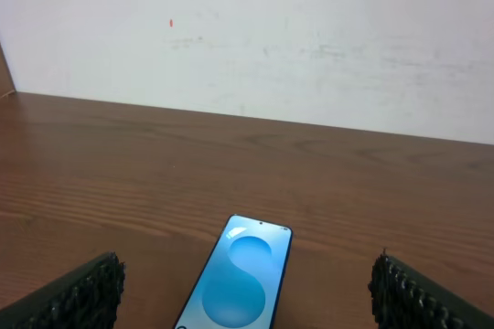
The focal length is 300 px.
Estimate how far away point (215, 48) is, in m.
0.566
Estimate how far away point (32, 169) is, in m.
0.413
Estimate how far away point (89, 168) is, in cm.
42.5
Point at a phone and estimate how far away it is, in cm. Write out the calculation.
Position in the image: (232, 300)
Edge pixels: (202, 270), (280, 290)
Size in pixels = √((280 - 202)² + (290 - 270)²) = 81 px
Actual size ≈ 7.6 cm
Depth = focal length · actual size / size in pixels = 300 · 7.6 / 81 = 28.1 cm
